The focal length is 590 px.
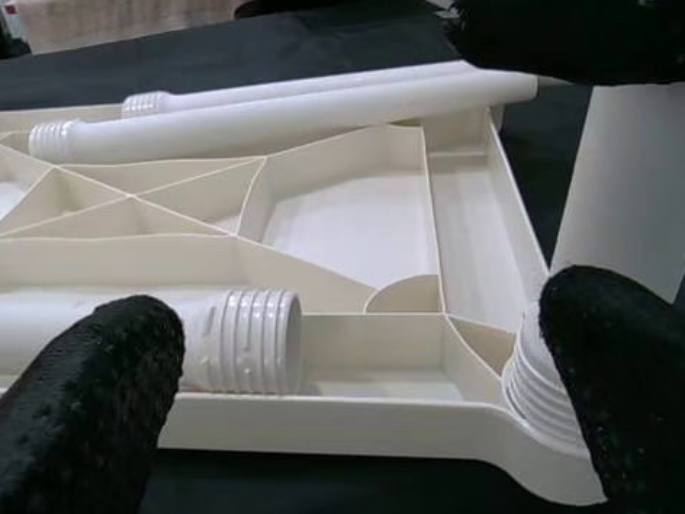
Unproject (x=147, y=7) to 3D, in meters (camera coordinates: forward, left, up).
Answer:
(1.137, 0.378, 0.482)

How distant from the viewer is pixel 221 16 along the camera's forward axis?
1.17 m

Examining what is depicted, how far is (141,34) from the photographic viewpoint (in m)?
1.16

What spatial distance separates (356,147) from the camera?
0.42 meters

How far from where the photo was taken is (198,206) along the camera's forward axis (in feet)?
1.23

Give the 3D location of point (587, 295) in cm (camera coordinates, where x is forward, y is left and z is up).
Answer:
(8.7, -3.6, -0.6)

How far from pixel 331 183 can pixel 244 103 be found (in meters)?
0.09

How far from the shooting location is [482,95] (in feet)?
1.37

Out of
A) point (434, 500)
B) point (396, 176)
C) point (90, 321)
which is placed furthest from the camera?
point (396, 176)

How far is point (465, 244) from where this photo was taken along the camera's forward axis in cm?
32.9

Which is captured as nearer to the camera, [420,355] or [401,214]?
[420,355]

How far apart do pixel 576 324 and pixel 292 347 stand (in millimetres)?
149

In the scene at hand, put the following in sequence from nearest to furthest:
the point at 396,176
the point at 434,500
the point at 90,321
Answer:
the point at 90,321 → the point at 434,500 → the point at 396,176

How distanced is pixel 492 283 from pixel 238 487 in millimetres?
154

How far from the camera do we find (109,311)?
87 mm

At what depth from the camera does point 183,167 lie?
1.326 ft

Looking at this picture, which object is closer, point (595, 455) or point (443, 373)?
point (595, 455)

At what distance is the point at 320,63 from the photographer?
684mm

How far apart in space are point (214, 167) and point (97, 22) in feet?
3.02

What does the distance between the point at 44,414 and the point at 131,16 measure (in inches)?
48.76

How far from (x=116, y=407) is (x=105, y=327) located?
0.01 metres

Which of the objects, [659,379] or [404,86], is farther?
[404,86]

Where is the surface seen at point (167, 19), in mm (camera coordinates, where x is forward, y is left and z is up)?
(1152, 342, 465)
